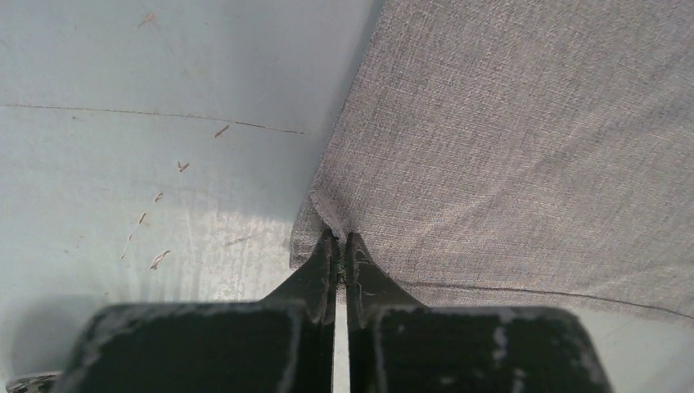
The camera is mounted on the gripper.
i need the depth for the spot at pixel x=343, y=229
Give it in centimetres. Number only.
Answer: 15.3
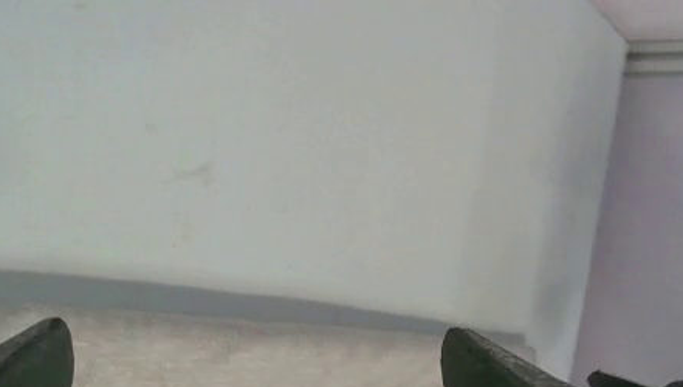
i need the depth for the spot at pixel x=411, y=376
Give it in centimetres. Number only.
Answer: 36.5
